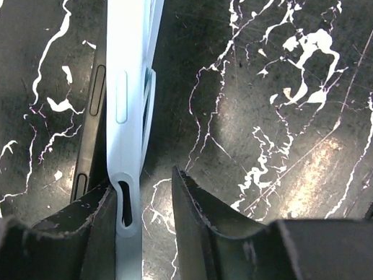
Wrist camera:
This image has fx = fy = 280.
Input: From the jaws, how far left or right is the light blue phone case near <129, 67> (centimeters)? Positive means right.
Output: -0.5
